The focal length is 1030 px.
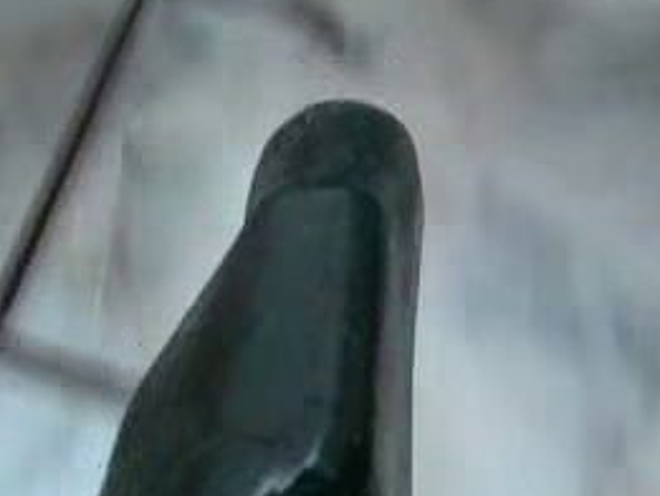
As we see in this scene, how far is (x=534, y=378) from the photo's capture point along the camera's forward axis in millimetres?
869

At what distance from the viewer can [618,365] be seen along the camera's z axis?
86.1 cm

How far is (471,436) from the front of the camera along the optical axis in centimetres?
85.4

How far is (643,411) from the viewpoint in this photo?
0.84 meters

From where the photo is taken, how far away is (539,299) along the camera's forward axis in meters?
0.91

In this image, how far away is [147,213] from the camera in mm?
1029

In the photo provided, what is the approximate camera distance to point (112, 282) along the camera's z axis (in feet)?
3.22

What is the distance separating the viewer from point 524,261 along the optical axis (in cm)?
93.1

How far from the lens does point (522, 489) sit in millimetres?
825
